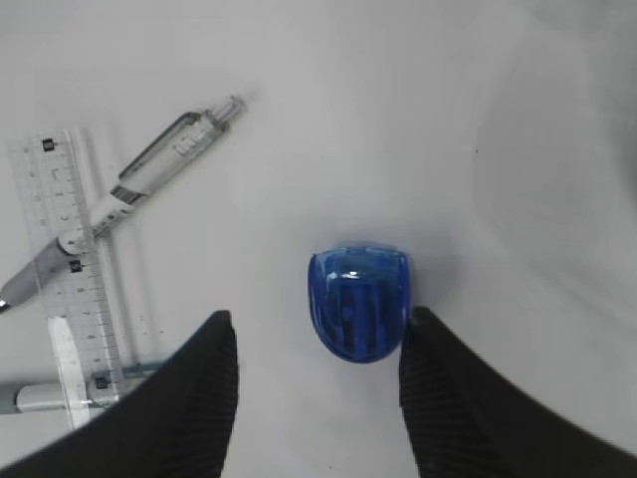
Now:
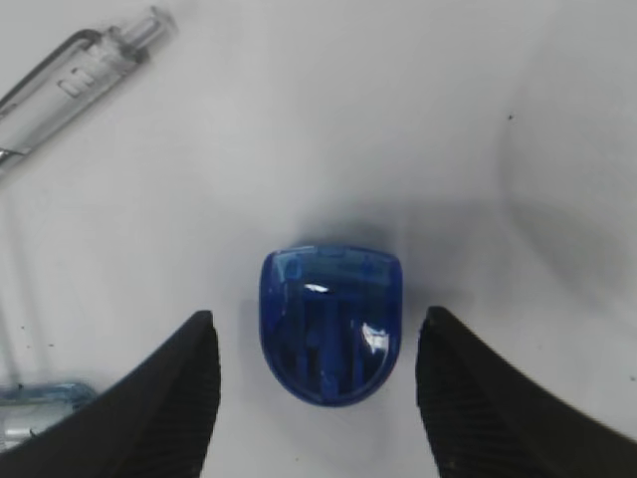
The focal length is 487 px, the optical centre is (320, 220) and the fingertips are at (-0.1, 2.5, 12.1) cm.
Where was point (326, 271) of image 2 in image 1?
[354, 265]
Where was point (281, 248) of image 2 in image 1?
[323, 249]
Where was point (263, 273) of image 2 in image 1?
[310, 268]
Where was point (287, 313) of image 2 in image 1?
[328, 295]
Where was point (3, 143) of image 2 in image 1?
[135, 188]
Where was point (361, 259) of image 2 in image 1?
[378, 255]
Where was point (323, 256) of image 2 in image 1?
[351, 254]
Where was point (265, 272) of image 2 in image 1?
[311, 267]
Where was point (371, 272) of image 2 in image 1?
[386, 264]
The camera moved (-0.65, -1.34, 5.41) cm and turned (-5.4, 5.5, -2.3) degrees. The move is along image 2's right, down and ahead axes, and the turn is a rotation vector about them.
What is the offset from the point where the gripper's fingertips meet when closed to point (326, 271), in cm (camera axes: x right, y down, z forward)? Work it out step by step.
In image 1: (354, 265)
Lens distortion: small
Without the rotation = (354, 265) rotated by (5.4, -5.5, 2.3) degrees = (306, 219)
Disparity in y = 219 - 271 = -52 px
Pixels from centre = 219 - 220 = -1 px
Depth = (focal length * move down - pixels from centre * move ahead) / disparity = (487 * (-1.34) - (-1) * 5.41) / (-52) = (-652.58 - (-5.41)) / (-52) = -647.17 / (-52) = 12.4 cm
Right of the camera = (x - centre x) * depth / focal length = (326 - 320) * 12.4 / 487 = 0.2 cm
Down from the camera = (y - centre y) * depth / focal length = (271 - 220) * 12.4 / 487 = 1.3 cm
Offset = (right, down, depth) - fingertips = (0.2, 1.3, 12.4) - (-0.1, 2.5, 12.1) = (0.3, -1.2, 0.3) cm
Would the fingertips close on that exact spot? maybe
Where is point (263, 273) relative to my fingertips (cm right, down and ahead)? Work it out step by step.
In image 1: (310, 268)
Lens distortion: small
Without the rotation = (310, 268) rotated by (5.4, -5.5, 2.3) degrees = (262, 221)
Disparity in y = 221 - 273 = -52 px
Pixels from centre = 221 - 220 = 1 px
Depth = (focal length * move down - pixels from centre * move ahead) / disparity = (487 * (-1.34) - 1 * 5.41) / (-52) = (-652.58 - 5.41) / (-52) = -657.99 / (-52) = 12.7 cm
Right of the camera = (x - centre x) * depth / focal length = (263 - 320) * 12.7 / 487 = -1.5 cm
Down from the camera = (y - centre y) * depth / focal length = (273 - 220) * 12.7 / 487 = 1.4 cm
Offset = (right, down, depth) - fingertips = (-1.5, 1.4, 12.7) - (-0.1, 2.5, 12.1) = (-1.4, -1.1, 0.6) cm
Would the fingertips close on that exact spot? maybe
